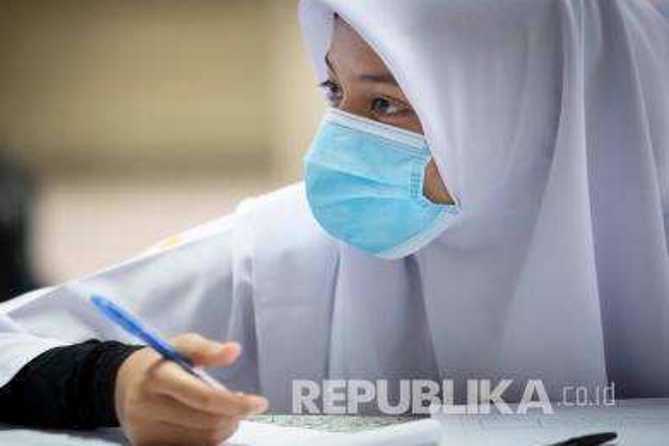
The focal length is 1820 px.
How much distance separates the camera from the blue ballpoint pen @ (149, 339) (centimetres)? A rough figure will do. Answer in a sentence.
The distance between the lens and the blue ballpoint pen @ (149, 339) is 126 cm.

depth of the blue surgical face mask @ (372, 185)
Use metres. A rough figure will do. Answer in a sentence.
Along the camera's viewing axis, the blue surgical face mask @ (372, 185) is 1.55 m out.

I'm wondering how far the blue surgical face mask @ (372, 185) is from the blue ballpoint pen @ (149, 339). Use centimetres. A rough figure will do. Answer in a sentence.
From the blue ballpoint pen @ (149, 339) to the blue surgical face mask @ (372, 185) it is 35 cm.

